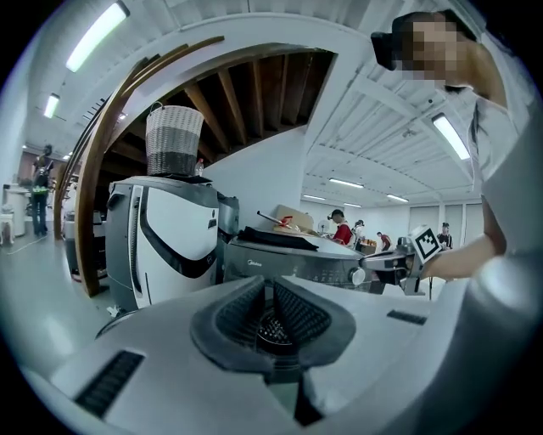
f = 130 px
The woven basket at (174, 140) is at a depth of 23.0 inches.
The distance between the camera and the control knob at (359, 276) comes out to 15.9 inches.
Measured from the camera, the closer of the silver-grey machine at (288, 260) and the spot at (250, 190) is the silver-grey machine at (288, 260).
The 3D distance between the spot at (176, 275) and the woven basket at (174, 140) comes to 29.4 inches.
The control knob at (359, 276) and the spot at (250, 190) sit about 68.6 inches from each other.
